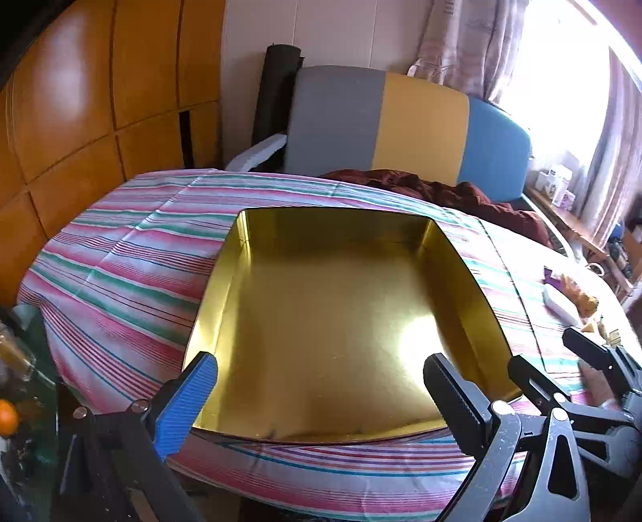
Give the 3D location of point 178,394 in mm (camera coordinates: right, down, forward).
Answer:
(-50, 40, 71)

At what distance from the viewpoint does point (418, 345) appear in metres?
0.240

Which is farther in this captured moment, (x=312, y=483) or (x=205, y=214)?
(x=205, y=214)

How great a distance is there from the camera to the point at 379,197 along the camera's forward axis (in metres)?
0.485

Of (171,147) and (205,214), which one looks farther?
(171,147)

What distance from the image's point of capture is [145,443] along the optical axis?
45mm

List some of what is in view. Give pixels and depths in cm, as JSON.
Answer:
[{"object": "striped cloth", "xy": [120, 281], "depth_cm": 27.0}, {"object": "gold tin", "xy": [332, 321], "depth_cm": 25.5}]

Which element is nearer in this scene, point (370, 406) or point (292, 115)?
point (370, 406)

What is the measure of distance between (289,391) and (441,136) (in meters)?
1.074

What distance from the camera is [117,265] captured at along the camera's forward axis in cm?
29.3

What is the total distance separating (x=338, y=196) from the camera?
0.469 metres

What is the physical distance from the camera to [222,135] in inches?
48.24

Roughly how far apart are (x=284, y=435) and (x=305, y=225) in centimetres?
26.5

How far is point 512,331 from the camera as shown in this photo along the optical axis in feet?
0.837

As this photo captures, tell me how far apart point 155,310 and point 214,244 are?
0.136 m

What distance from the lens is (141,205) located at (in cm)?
43.1

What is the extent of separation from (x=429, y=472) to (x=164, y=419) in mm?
202

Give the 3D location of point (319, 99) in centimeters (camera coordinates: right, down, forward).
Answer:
(0.1, -77.0, 83.8)
